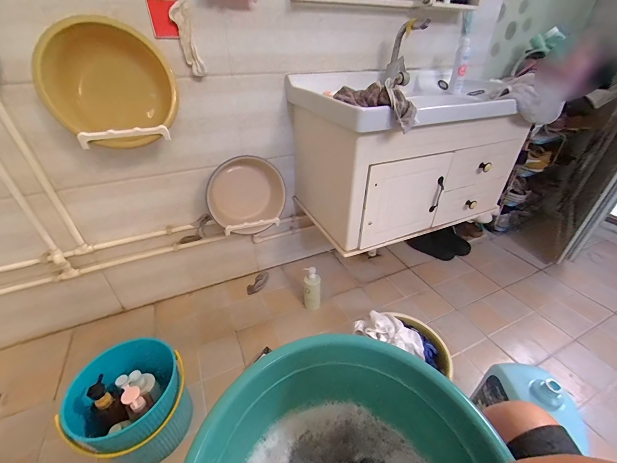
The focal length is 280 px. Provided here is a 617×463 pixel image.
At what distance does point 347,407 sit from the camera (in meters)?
0.546

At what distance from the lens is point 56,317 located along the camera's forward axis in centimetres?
110.8

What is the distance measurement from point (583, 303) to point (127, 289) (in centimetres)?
202.4

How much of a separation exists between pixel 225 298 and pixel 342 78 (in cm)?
108.2

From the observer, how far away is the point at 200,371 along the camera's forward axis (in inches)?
38.49

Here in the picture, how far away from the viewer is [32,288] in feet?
3.324

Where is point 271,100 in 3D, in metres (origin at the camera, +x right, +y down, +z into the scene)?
(-0.133, -0.475, 0.998)

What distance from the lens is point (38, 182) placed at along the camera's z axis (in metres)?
0.863

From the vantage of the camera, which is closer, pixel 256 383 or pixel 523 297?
pixel 256 383

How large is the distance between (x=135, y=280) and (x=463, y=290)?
1.496 meters

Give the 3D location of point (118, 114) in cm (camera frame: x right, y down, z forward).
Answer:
(-56.2, -34.8, 81.6)

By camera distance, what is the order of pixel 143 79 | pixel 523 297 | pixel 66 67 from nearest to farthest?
1. pixel 66 67
2. pixel 143 79
3. pixel 523 297

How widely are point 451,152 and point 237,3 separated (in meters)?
0.812

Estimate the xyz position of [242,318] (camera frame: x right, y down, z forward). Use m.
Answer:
(-0.293, 0.388, 1.227)

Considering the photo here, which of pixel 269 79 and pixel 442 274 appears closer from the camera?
pixel 269 79

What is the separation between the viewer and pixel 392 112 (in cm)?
67.5

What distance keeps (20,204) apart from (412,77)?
4.838 ft

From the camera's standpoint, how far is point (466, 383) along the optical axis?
0.973 meters

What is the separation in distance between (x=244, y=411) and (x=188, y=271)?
0.900 metres

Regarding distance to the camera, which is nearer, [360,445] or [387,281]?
[360,445]

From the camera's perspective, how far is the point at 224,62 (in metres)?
0.877

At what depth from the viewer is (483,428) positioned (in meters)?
0.393

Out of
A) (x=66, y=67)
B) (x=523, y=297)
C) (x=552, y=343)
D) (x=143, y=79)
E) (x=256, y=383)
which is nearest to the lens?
(x=256, y=383)
